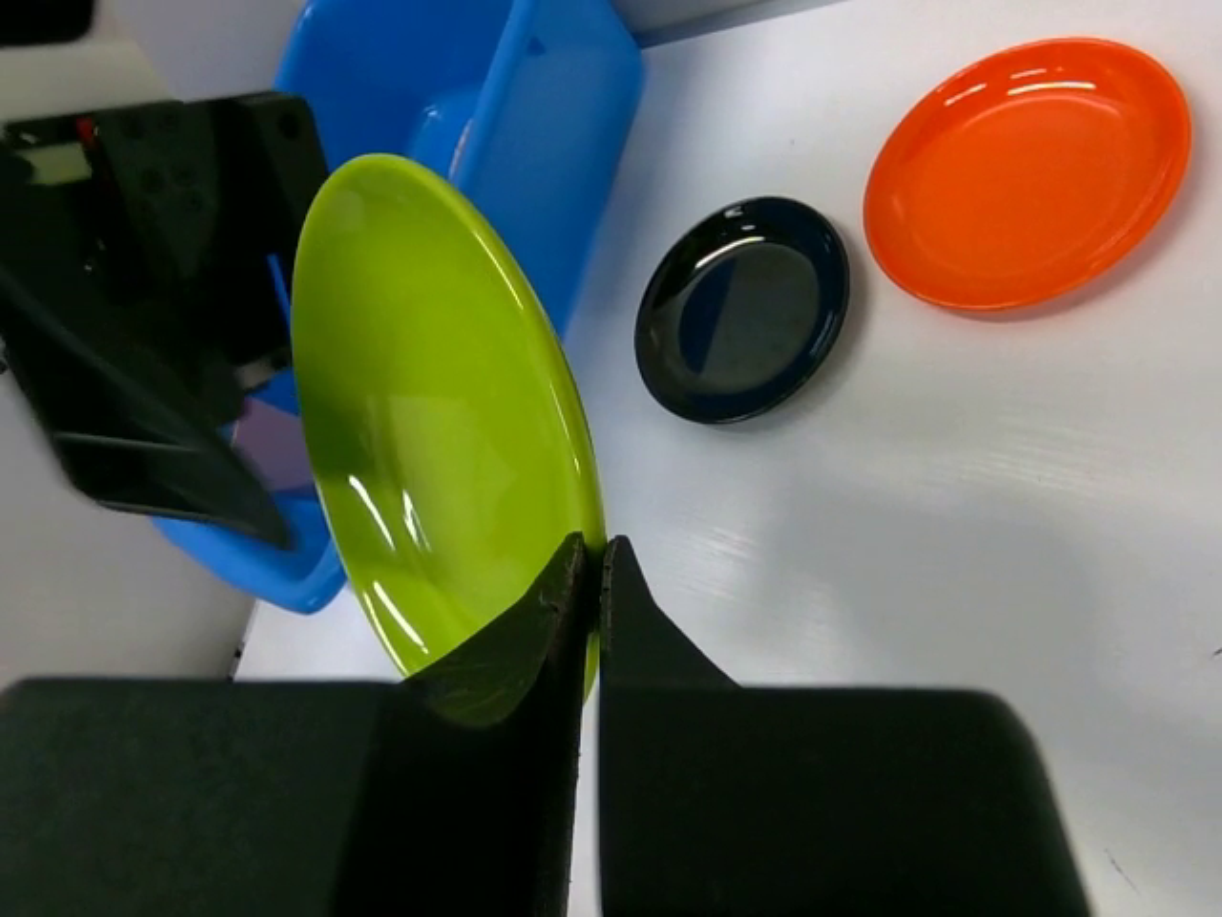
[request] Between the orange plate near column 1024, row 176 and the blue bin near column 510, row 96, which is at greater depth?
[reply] blue bin
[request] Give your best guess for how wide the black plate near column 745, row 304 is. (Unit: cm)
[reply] 14.8
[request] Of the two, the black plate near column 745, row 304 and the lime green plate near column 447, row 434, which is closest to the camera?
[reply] lime green plate
